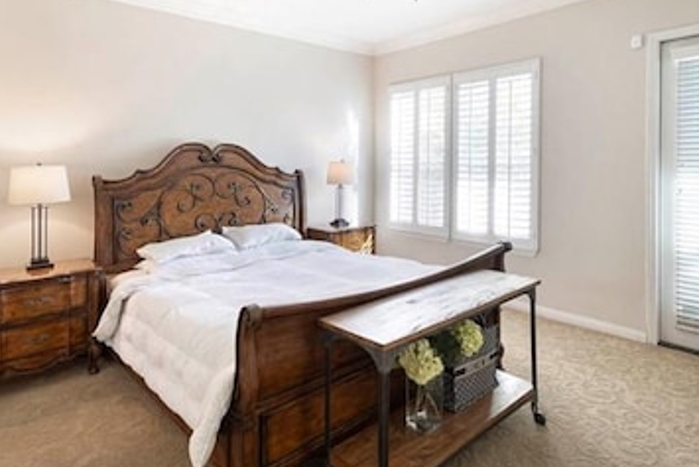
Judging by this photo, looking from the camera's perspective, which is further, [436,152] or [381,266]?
[436,152]

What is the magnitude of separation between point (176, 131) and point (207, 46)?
0.84 metres

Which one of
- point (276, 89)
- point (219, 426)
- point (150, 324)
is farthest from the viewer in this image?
point (276, 89)

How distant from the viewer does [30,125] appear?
11.2ft

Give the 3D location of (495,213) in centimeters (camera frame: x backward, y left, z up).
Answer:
(-433, -145, 23)

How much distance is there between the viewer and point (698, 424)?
2.43 metres

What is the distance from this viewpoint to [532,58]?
12.5 feet

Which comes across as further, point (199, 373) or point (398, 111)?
point (398, 111)

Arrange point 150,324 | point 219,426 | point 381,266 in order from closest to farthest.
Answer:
1. point 219,426
2. point 150,324
3. point 381,266

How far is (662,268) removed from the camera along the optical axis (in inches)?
130

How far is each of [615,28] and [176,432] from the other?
13.4 feet

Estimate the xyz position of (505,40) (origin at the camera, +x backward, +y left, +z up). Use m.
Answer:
(-4.01, -1.50, 1.86)

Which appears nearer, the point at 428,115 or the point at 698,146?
the point at 698,146

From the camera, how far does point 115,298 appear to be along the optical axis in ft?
10.2

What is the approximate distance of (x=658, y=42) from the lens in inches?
120

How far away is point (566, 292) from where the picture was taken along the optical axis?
3897 millimetres

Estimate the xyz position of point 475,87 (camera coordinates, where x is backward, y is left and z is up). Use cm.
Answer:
(-430, -129, 149)

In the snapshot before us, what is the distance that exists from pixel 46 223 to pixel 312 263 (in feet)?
6.41

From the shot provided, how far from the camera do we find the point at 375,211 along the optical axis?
5.62 meters

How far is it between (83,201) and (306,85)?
2.33 meters

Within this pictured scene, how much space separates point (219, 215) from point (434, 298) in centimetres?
256

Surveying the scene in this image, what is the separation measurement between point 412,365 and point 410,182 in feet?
10.9

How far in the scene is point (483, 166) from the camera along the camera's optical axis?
4.35 metres
